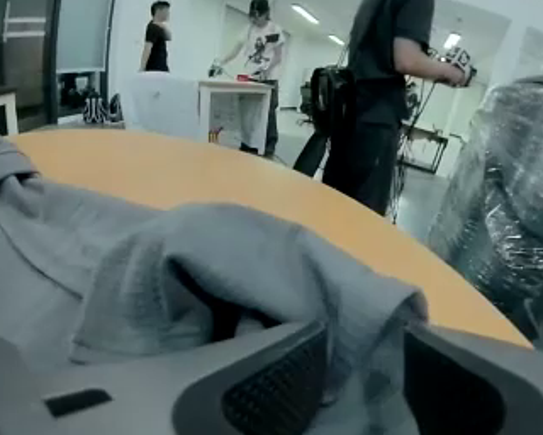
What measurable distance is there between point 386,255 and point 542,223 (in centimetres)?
54.6

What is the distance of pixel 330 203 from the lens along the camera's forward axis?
307 millimetres

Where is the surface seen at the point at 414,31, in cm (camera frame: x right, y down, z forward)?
(40.7, -59.3, 59.6)

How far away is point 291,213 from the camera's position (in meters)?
0.280

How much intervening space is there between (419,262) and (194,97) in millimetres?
2028

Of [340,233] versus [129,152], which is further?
[129,152]

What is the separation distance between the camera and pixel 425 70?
663mm

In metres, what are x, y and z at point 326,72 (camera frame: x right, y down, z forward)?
(0.176, -0.536, 0.851)

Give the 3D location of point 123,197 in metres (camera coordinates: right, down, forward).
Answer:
(-0.163, -0.019, 0.282)

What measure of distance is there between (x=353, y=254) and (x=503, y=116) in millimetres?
742

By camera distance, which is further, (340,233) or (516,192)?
(516,192)

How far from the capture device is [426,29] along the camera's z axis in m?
0.588

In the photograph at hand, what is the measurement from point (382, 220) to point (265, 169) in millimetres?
189

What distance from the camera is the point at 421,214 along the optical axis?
2128 millimetres

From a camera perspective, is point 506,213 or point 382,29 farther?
point 382,29

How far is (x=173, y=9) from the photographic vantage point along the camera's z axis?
3.889 m

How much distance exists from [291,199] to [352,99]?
70.8 cm

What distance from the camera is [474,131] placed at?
71.0cm

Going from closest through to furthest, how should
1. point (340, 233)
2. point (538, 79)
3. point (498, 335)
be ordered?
point (498, 335)
point (340, 233)
point (538, 79)

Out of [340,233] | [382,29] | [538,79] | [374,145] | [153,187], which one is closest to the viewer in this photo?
[340,233]

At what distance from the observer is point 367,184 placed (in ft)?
3.092

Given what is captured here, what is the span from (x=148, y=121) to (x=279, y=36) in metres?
1.500

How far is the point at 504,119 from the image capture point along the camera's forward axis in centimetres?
50.2
